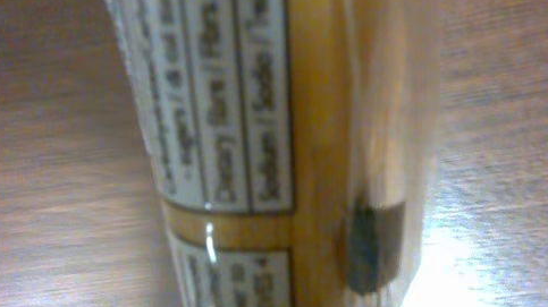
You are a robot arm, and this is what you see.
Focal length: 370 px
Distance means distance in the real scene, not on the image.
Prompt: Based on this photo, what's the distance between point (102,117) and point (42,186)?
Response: Around 1.2 inches.

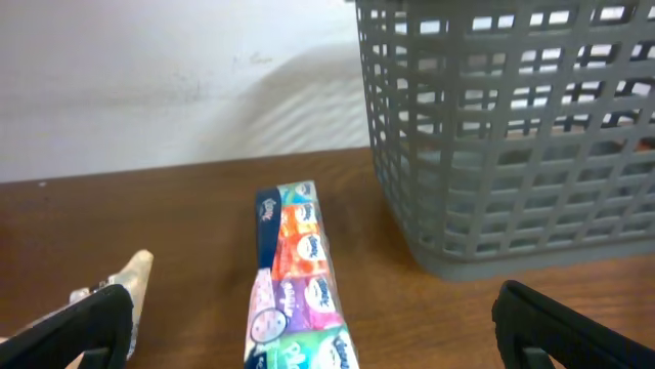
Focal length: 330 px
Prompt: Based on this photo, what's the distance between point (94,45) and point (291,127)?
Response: Around 13.0 inches.

